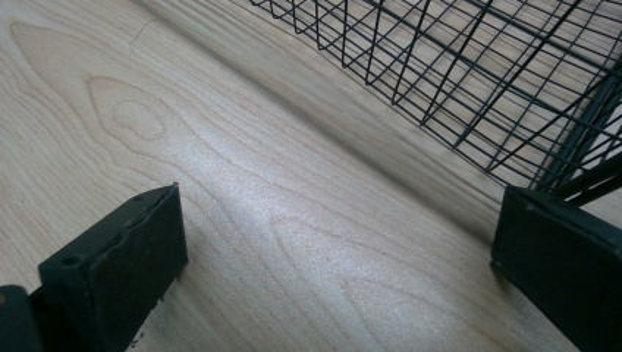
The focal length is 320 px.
Tell me the distance from the viewpoint to pixel (194, 34).

0.139 metres

the depth at pixel (599, 203)?

0.102 metres

From the camera's point of view, is pixel (412, 261) or pixel (490, 84) farther away?

Pixel (490, 84)

Please tell me the depth of pixel (41, 187) as seen from the camera.

0.106 metres

Could you work out the distance between pixel (41, 187) and pixel (194, 34)?

0.083 metres

How much distance separates the camera from pixel (247, 47)?

0.135 metres

